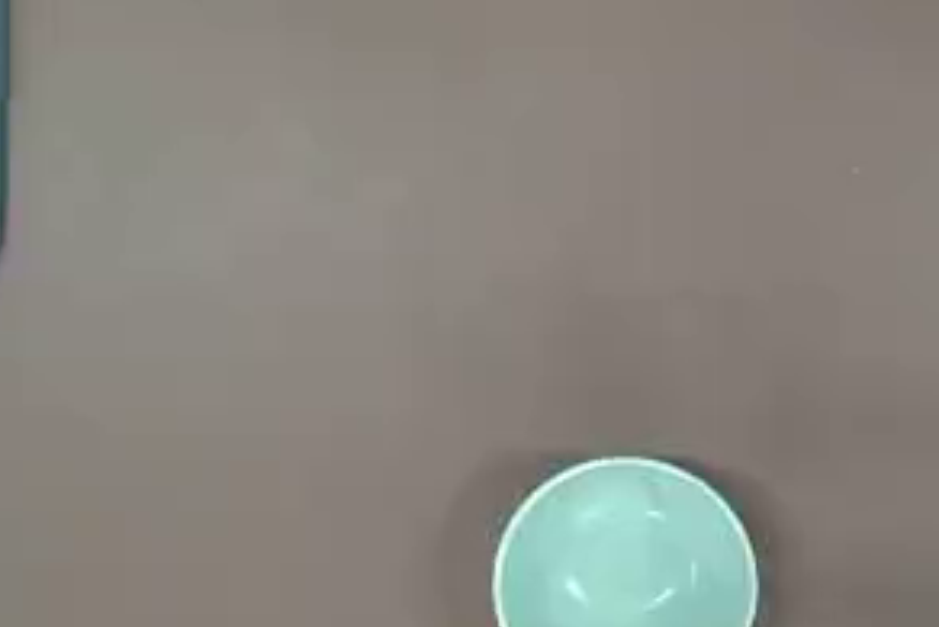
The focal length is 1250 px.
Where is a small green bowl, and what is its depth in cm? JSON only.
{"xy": [628, 580], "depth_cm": 61.7}
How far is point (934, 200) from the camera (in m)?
0.604
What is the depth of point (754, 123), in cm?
60.3
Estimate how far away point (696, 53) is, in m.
0.600
